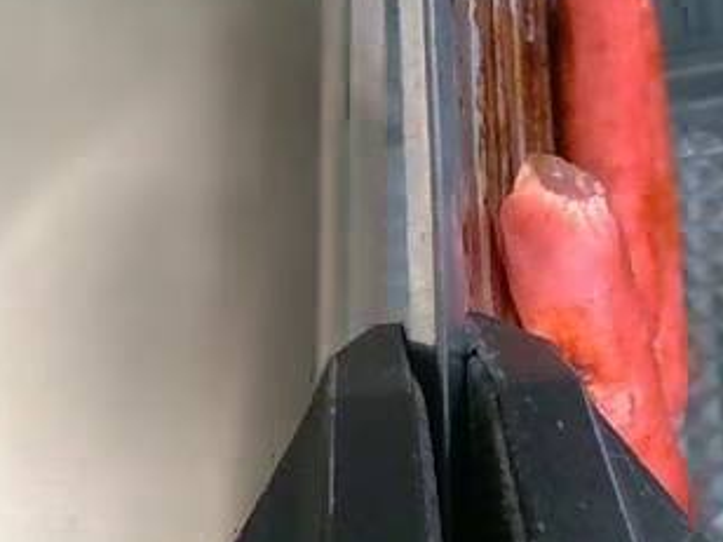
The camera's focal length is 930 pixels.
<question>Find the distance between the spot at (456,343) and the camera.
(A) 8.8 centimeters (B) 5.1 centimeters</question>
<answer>A</answer>
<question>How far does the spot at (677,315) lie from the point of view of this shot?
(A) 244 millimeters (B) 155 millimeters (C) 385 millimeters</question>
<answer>B</answer>
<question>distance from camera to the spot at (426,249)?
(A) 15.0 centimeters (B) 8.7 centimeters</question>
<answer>B</answer>
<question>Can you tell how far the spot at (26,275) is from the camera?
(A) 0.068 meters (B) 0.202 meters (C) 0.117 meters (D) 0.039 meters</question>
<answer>B</answer>
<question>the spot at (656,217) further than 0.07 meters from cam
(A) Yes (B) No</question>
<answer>A</answer>
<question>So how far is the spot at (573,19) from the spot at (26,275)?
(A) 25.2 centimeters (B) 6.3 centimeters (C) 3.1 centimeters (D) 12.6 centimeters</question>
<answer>D</answer>
